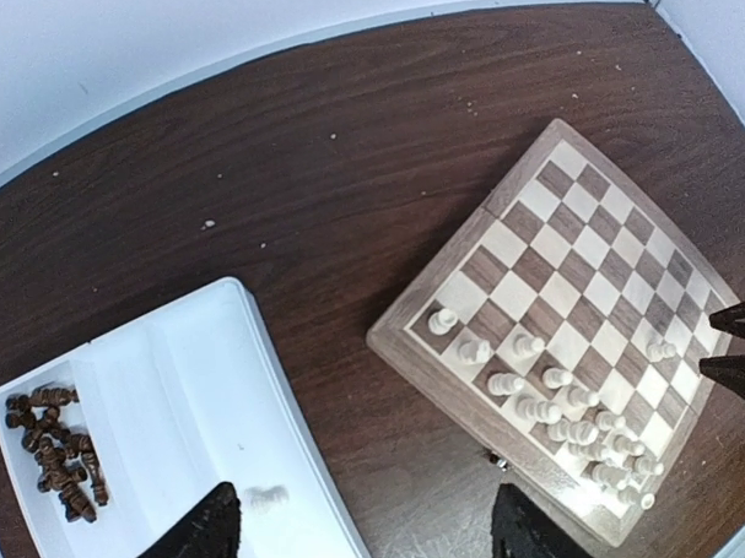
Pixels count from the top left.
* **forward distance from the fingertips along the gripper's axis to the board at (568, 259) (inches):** 9
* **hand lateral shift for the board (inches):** right 7
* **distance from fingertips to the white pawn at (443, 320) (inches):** 7
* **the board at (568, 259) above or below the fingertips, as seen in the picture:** above
